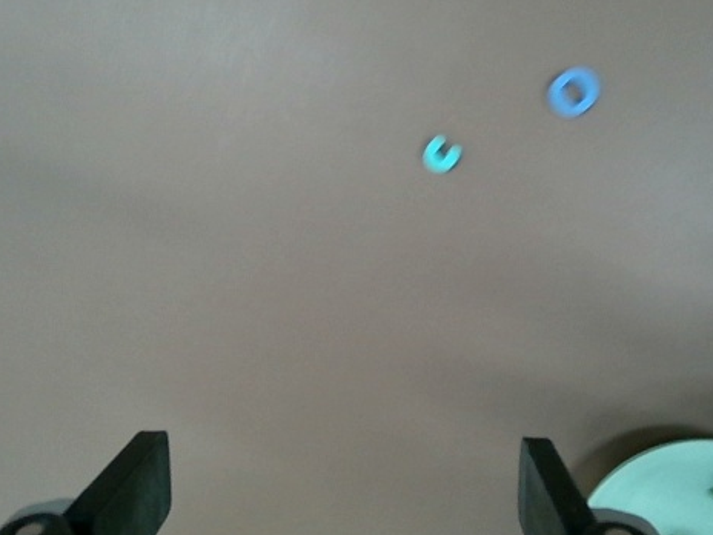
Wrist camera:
How far is pixel (679, 435) from me, looking through this camera? Answer in m. A rough figure will do. Answer in JSON. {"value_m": 0.48}
what is distance of pixel (447, 457) to the camera
Answer in m. A rough figure will do. Answer in JSON. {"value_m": 0.50}
How far apart are pixel (679, 435) and pixel (195, 315) in real space, point to point? Answer in m. A rough figure will do. Answer in JSON. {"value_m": 0.41}
Which lies at the greater depth: pixel (195, 315) or pixel (572, 0)? Answer in JSON. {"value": "pixel (195, 315)"}
In this picture, how far from the camera is pixel (102, 9)? Answer in m. A rough figure will do. Answer in JSON. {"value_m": 0.46}
From this vantage point, how far off is pixel (148, 79)? Answer in m. A rough figure will do. Answer in JSON. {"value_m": 0.47}
Between pixel (294, 271) and pixel (102, 9), what's the distance? Answer in m. A rough figure will do. Answer in JSON. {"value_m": 0.25}
